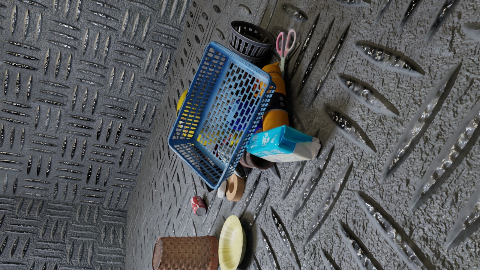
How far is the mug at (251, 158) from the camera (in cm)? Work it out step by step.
Opposite edges: (259, 128), (259, 169)
True size: about 12.6 cm
Size in pixels = 169 - 128 = 41 px
Focal length: about 340 px
Distance from the camera = focal length * true size / size in pixels = 340 * 12.6 / 41 = 104.5 cm
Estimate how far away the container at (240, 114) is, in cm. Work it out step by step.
Opposite edges: (227, 114), (262, 114)
True size: about 11.4 cm
Size in pixels = 262 - 227 = 35 px
Distance from the camera = focal length * true size / size in pixels = 340 * 11.4 / 35 = 110.7 cm
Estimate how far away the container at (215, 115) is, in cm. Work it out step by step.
Opposite edges: (245, 59), (190, 168)
True size: about 35.7 cm
Size in pixels = sqrt((245 - 190)^2 + (168 - 59)^2) = 122 px
Distance from the camera = focal length * true size / size in pixels = 340 * 35.7 / 122 = 99.5 cm
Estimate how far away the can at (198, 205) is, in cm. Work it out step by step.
Opposite edges: (195, 196), (201, 215)
True size: about 9.0 cm
Size in pixels = sqrt((201 - 195)^2 + (215 - 196)^2) = 20 px
Distance from the camera = focal length * true size / size in pixels = 340 * 9.0 / 20 = 153.0 cm
